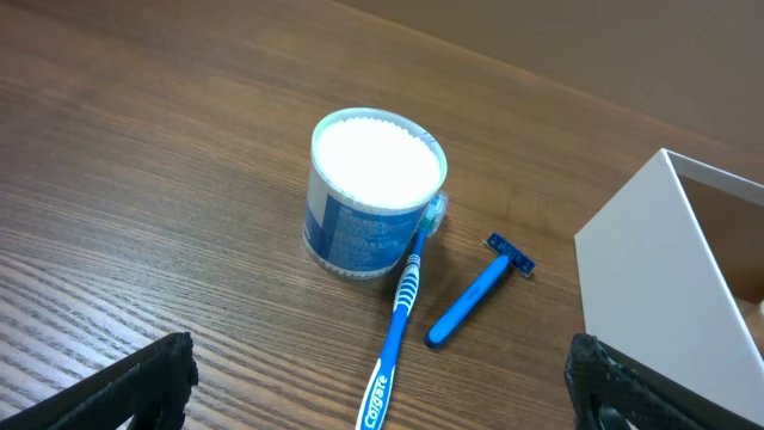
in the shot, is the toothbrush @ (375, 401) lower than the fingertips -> yes
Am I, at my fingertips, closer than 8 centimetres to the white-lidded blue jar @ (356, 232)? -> no
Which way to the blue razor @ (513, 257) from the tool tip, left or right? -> right
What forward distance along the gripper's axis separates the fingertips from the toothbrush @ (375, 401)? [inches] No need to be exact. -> 3 inches
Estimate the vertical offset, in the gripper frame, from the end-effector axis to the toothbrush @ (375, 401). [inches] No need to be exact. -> down by 4 inches
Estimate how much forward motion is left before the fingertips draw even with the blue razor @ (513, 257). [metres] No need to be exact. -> 0.18 metres
